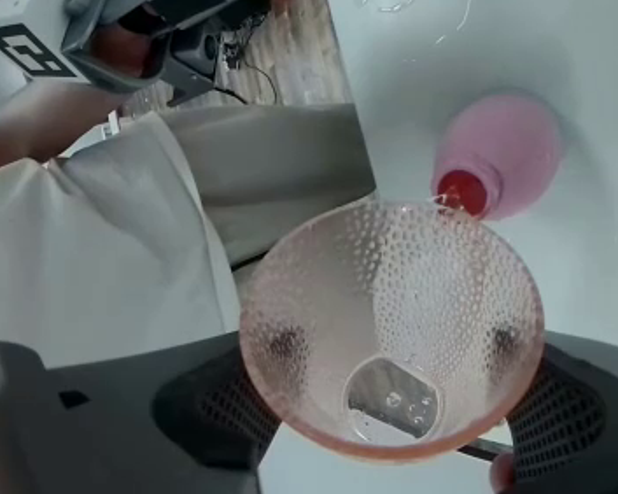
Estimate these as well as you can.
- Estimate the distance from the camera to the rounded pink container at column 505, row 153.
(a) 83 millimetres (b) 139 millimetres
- (a)
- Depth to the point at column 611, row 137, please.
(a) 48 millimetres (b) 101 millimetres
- (b)
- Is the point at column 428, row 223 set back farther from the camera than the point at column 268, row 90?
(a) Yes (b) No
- (b)
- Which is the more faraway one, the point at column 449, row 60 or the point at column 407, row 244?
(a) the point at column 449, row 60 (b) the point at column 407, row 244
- (a)
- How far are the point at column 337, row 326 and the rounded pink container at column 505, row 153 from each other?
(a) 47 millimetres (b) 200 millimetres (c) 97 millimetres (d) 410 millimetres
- (c)
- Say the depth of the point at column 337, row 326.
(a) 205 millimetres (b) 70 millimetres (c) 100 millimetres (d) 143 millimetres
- (c)
